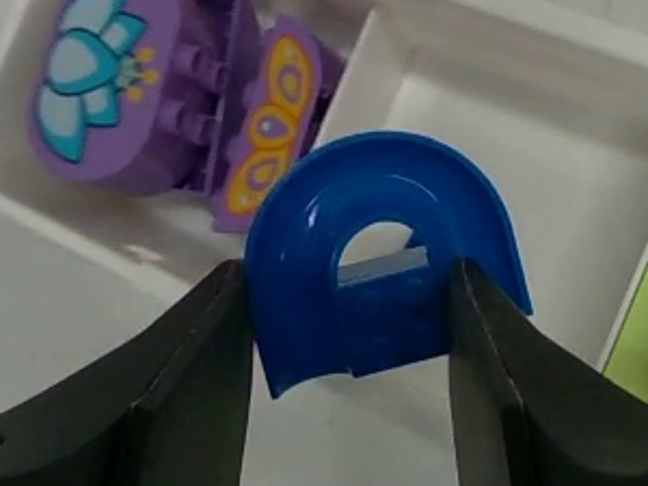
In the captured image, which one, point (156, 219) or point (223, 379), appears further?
point (156, 219)

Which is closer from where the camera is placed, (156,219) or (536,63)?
(536,63)

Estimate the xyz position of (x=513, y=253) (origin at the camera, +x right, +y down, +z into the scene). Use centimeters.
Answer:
(3.3, 0.2, 14.9)

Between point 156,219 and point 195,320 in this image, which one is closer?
point 195,320

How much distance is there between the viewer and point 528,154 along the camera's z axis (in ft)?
0.784

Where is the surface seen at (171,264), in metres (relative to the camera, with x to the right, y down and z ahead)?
(-0.040, 0.005, 0.233)

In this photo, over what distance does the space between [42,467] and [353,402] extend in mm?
198

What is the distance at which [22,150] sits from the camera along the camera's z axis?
0.252m

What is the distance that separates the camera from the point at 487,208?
14.9 centimetres

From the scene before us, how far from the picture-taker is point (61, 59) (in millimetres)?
233

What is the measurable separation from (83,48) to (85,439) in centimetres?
17.5

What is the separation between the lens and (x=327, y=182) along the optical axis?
5.73 inches

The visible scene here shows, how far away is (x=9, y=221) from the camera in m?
0.309

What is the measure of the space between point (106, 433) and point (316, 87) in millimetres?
161

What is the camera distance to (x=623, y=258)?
0.227 meters

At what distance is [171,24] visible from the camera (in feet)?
0.739

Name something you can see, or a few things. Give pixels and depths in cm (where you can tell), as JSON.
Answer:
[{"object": "tray", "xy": [7, 106], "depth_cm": 24.5}, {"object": "blue brick", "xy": [383, 255]}]
